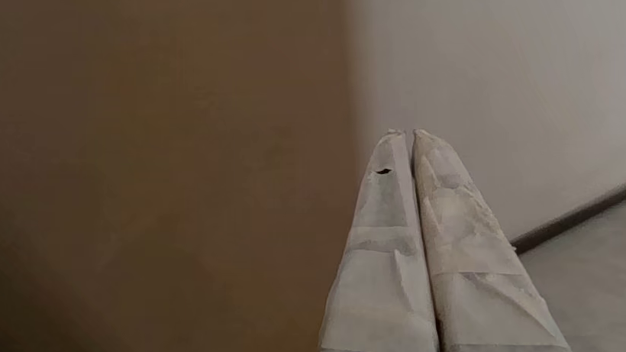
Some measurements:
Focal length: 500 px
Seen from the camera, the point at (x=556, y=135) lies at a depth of 70.2 centimeters.
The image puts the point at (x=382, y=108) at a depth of 53.8 centimeters.
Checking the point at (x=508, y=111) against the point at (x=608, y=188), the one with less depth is the point at (x=508, y=111).
